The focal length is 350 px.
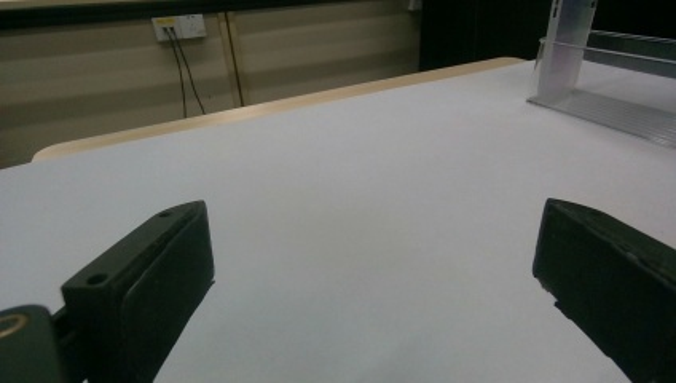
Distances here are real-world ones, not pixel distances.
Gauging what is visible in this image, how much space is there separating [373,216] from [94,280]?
203 millimetres

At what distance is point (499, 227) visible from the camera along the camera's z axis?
0.781 ft

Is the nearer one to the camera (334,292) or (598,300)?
(598,300)

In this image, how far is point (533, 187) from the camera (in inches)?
10.90

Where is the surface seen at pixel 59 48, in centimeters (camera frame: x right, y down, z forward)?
(-87.7, -45.0, 108.0)

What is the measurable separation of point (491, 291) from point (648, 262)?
14.1cm

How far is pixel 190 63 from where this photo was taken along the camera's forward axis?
130.5 cm

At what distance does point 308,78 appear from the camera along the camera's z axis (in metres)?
1.602

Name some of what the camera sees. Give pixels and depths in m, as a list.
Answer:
- case (562, 48): 0.373 m

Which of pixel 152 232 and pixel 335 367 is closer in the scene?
pixel 152 232

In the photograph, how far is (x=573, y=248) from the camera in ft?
0.261

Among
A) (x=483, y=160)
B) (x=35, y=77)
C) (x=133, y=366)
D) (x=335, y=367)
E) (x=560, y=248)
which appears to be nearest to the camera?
(x=133, y=366)

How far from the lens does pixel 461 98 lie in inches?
17.61

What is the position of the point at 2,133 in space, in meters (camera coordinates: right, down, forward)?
(-1.073, -0.187, 1.098)

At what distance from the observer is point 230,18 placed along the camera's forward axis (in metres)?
1.315

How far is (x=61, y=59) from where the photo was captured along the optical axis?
3.587 feet

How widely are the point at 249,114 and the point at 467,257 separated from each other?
14.29 inches

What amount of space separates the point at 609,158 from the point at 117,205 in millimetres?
425
